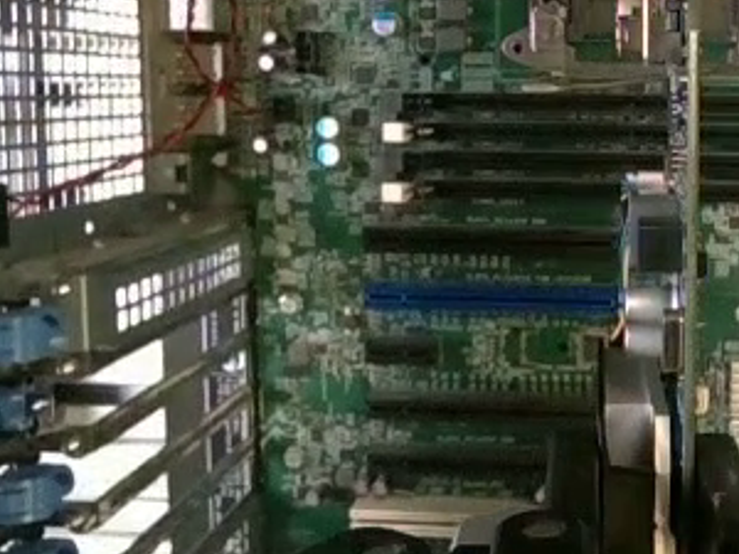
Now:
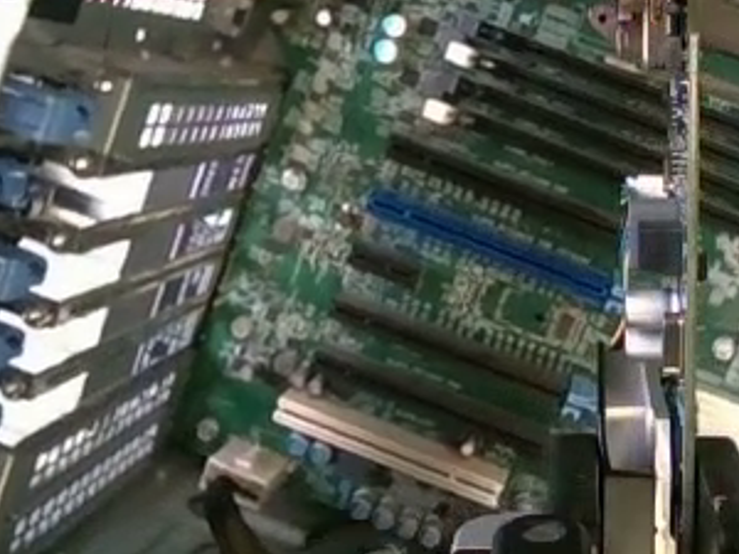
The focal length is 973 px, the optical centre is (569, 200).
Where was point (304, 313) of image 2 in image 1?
[346, 423]
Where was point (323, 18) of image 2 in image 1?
[260, 145]
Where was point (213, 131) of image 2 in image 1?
[191, 288]
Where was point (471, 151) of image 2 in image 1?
[442, 217]
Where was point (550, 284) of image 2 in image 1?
[561, 313]
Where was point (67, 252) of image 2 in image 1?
[86, 452]
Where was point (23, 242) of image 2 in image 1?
[42, 458]
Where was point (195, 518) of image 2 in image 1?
out of view
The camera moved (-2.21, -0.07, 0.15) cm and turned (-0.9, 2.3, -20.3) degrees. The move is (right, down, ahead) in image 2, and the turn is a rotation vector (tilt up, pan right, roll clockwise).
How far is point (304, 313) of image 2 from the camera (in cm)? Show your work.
Match in image 1: (346, 423)
Lens distortion: small
With the camera's turn undone = (346, 423) rotated by (0.9, -2.3, 20.3) degrees = (244, 311)
Parallax in x = 244 - 304 = -60 px
Pixels from centre = 244 - 569 = -325 px
Depth = (focal length · move right - pixels from centre · move ahead) / parallax = (973 · (-2.21) - (-325) · 0.15) / (-60) = (-2150.33 - (-48.75)) / (-60) = -2101.58 / (-60) = 35.0 cm
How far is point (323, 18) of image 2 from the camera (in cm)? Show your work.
Match in image 1: (260, 145)
Lens distortion: small
With the camera's turn undone = (260, 145) rotated by (0.9, -2.3, 20.3) degrees = (258, 17)
Parallax in x = 258 - 323 = -65 px
Pixels from centre = 258 - 569 = -311 px
Depth = (focal length · move right - pixels from centre · move ahead) / parallax = (973 · (-2.21) - (-311) · 0.15) / (-65) = (-2150.33 - (-46.65)) / (-65) = -2103.68 / (-65) = 32.4 cm
